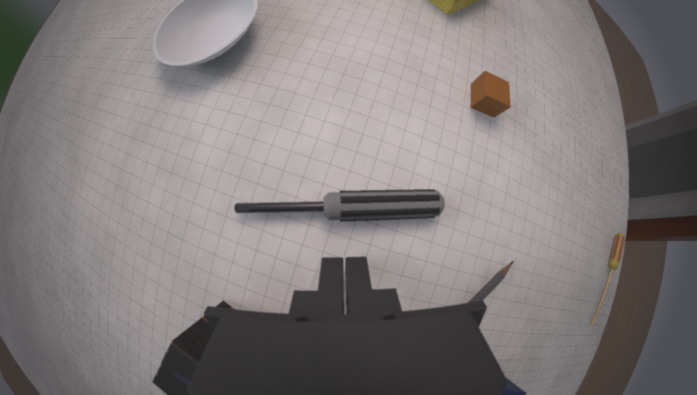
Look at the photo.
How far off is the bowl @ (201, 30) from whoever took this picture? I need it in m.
Estimated at 0.16 meters.
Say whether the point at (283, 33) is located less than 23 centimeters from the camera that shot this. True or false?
True.
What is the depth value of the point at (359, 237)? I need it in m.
It's 0.17 meters away.
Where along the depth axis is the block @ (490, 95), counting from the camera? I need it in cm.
Roughly 16 centimeters from the viewpoint.
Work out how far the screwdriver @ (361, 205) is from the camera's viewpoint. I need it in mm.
The depth is 149 millimeters.
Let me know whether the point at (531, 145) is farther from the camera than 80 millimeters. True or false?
True.
